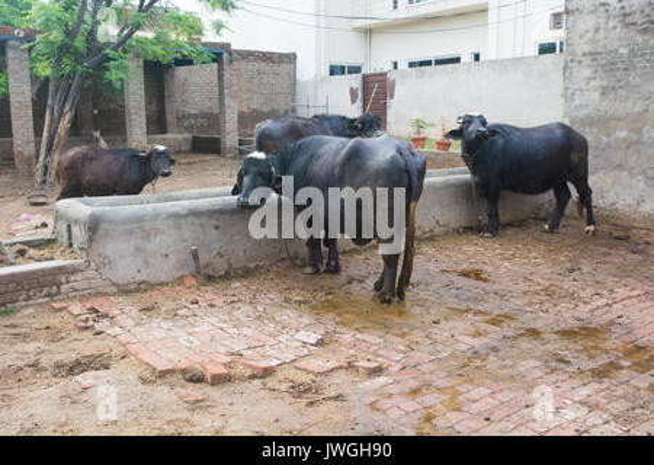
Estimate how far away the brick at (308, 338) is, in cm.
518.8
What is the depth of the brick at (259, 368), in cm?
449.6
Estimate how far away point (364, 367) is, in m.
4.555
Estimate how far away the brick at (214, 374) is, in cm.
431.6
